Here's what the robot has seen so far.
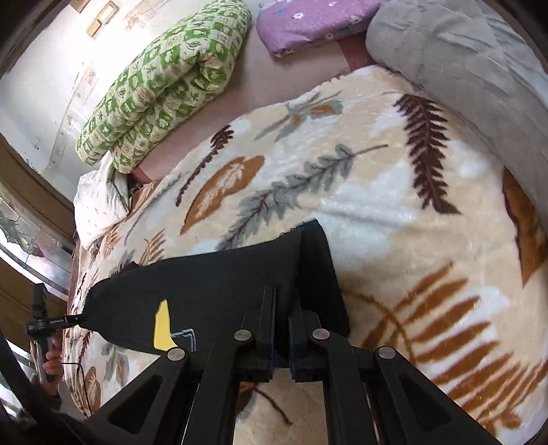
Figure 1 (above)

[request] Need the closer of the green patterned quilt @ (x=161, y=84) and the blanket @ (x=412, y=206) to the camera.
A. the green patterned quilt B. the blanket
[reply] B
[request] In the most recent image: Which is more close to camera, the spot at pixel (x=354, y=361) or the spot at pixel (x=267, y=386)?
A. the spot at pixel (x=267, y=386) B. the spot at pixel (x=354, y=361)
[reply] B
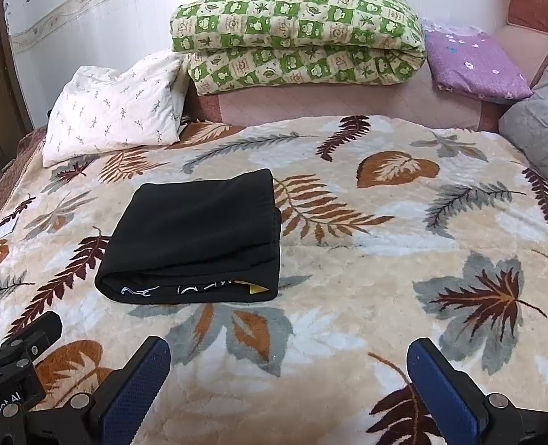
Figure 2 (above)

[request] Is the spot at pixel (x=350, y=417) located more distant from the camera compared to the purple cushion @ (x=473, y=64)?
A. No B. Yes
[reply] A
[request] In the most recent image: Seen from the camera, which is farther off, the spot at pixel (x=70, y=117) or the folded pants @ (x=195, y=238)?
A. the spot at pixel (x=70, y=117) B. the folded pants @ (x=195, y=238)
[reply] A
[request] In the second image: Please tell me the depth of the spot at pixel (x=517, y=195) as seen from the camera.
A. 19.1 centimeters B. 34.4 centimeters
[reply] B
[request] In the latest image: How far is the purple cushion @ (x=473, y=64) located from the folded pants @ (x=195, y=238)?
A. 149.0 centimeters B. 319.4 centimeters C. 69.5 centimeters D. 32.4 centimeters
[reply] C
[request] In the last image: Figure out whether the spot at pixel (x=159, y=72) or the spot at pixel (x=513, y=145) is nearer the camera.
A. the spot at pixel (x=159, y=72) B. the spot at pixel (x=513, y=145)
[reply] B
